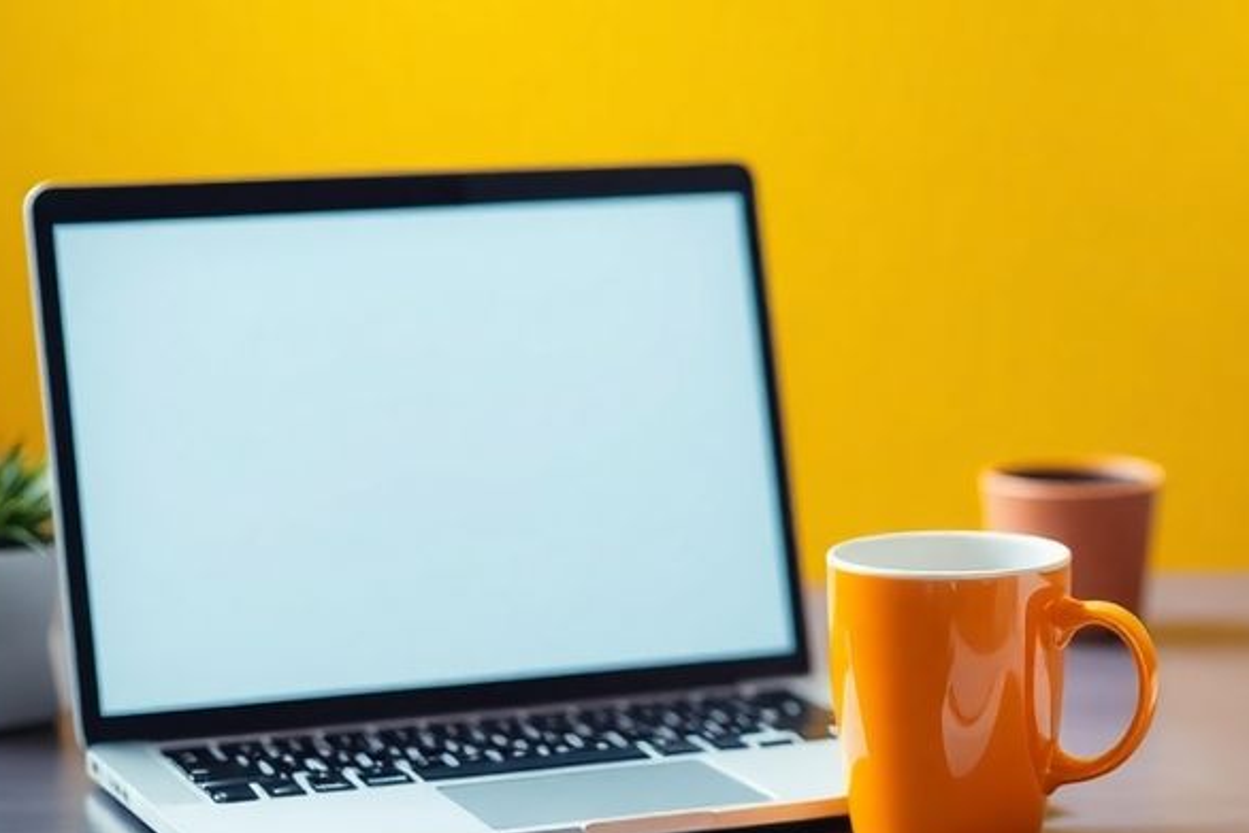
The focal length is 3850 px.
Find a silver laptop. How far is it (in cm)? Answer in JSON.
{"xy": [427, 514], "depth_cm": 137.8}
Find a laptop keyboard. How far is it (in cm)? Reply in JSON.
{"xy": [491, 744], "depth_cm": 131.8}
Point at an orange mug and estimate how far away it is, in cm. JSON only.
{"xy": [962, 689], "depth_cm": 120.2}
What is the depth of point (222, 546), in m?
1.34
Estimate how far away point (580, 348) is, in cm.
141.1
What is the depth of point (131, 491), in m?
1.33
